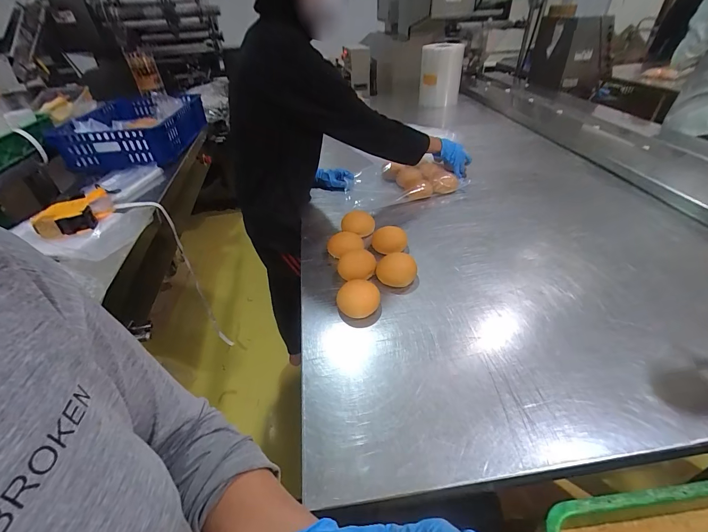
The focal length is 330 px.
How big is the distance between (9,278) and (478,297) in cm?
67.9

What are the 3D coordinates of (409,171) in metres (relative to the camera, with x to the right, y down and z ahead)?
(0.181, -0.307, 1.076)

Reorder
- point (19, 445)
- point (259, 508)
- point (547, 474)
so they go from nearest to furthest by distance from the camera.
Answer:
point (19, 445) → point (259, 508) → point (547, 474)

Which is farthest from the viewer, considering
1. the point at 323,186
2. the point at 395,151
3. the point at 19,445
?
the point at 323,186

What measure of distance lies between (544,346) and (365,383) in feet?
1.059

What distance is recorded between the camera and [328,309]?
698mm

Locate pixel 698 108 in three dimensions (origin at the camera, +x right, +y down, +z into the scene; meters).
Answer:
(1.290, -0.591, 1.239)

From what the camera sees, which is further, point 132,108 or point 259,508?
point 132,108

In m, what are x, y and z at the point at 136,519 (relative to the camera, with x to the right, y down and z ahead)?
(-0.116, 0.135, 0.176)

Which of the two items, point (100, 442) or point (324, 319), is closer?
point (100, 442)

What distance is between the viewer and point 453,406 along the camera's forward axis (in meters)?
0.515

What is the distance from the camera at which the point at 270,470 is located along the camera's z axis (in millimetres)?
289

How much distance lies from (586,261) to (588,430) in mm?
439

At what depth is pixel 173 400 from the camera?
280 mm

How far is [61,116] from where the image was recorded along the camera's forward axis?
1.390 m

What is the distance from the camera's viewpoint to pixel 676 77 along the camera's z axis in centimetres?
169.2

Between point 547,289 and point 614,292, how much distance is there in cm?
14.0

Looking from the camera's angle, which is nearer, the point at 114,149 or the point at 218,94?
the point at 114,149

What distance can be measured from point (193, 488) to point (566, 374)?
1.802 ft

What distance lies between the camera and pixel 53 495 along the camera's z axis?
0.489 ft

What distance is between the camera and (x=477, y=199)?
100.1cm

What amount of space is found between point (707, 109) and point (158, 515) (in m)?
1.886

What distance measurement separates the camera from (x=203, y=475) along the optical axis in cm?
27.1
